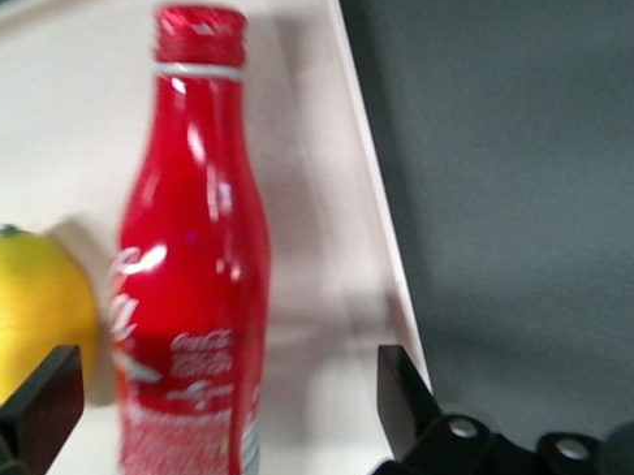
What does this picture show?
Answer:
It shows a close view of a red Coca-Cola bottle and a yellow fruit in a white tray, with a black gripper reaching in from the bottom.
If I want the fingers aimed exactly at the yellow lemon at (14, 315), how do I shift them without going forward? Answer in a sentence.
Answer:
The end effector points straight at the yellow lemon at (14, 315) after shifting 7.2 cm to the left and 0.6 cm up.
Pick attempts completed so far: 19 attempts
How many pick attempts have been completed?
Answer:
19 attempts have been completed.
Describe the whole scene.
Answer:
A red Coca-Cola bottle with a red cap is in a white tray, with a yellow fruit to its left. The tray is on a plain dark grey surface. Black gripper parts show at the lower left and lower right.
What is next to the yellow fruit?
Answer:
A red Coca-Cola bottle
